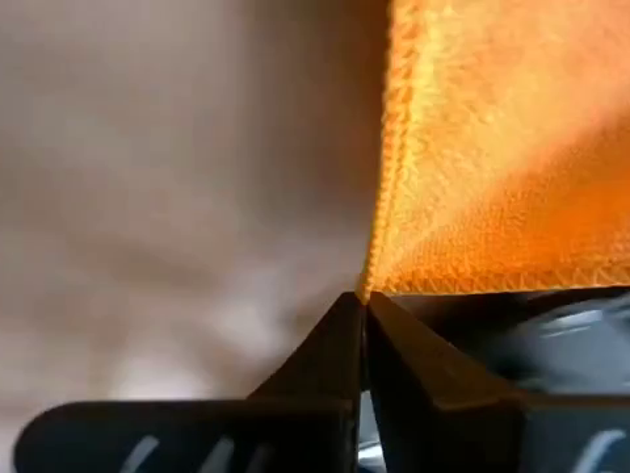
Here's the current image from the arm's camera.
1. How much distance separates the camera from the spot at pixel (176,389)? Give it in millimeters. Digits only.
198
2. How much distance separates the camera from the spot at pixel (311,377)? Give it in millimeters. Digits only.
63
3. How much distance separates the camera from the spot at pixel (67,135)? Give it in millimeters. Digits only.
83
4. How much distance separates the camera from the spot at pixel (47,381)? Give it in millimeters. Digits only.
173
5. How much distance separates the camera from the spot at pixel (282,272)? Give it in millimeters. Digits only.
131
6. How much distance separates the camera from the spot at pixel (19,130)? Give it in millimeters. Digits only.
81
